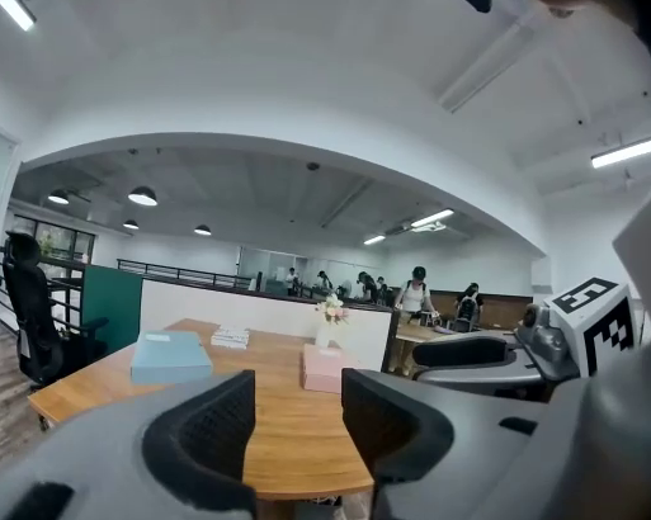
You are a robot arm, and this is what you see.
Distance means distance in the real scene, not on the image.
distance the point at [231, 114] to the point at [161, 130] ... 0.6 m
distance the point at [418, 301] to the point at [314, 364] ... 2.5 m
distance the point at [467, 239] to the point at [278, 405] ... 5.6 m
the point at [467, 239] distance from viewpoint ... 4.4 m
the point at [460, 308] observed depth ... 3.5 m
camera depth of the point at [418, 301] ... 2.7 m
